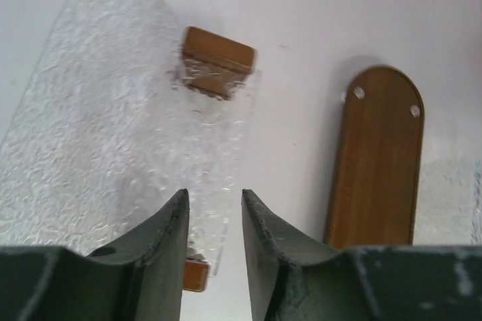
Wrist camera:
Along the direction of approach, how far does the wooden tray seen at (375, 183) lie ahead of the tips? Reply in plain English. -> 93 millimetres in the pointing direction.
Where does the wooden tray seen at (375, 183) sit laterally compared with the fingertips? Reply in plain English. -> For the wooden tray seen at (375, 183): 169 millimetres right.
